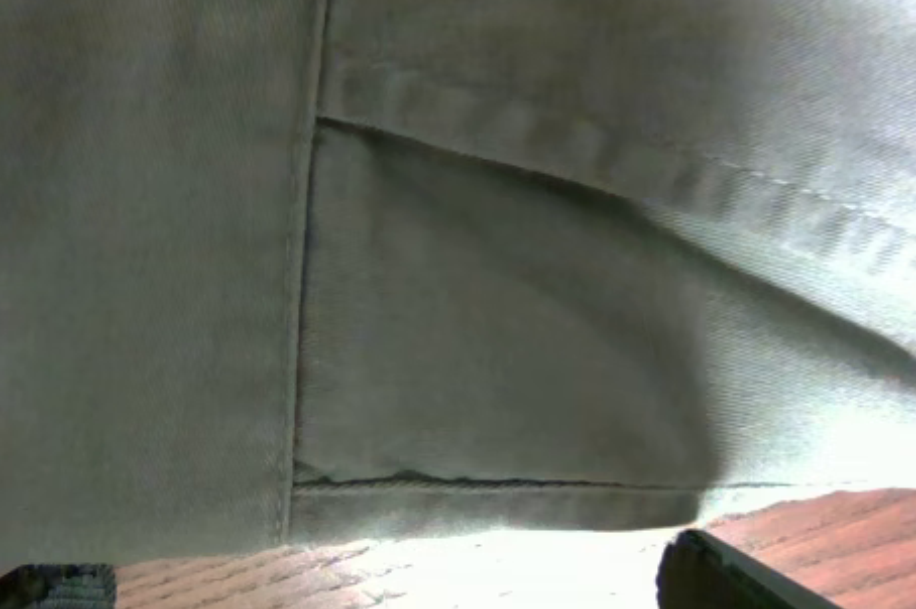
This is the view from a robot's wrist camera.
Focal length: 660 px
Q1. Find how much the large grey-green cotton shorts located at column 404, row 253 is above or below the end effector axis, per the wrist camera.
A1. up 0.045 m

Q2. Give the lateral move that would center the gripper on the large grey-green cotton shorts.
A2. right 0.003 m

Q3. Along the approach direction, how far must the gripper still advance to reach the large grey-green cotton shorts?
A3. 0.008 m

